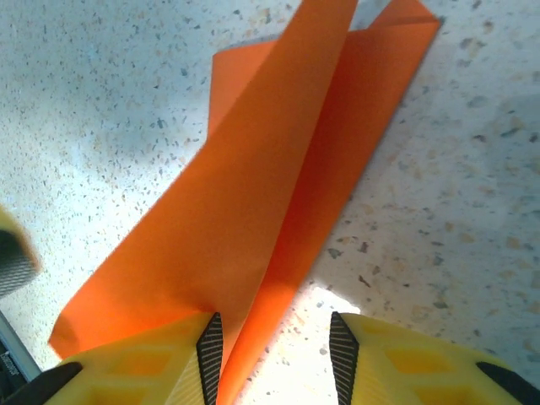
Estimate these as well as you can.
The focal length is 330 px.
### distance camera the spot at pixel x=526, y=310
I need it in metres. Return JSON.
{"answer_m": 0.07}

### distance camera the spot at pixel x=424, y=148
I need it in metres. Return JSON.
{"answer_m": 0.08}

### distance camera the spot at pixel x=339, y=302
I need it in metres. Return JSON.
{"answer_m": 0.10}

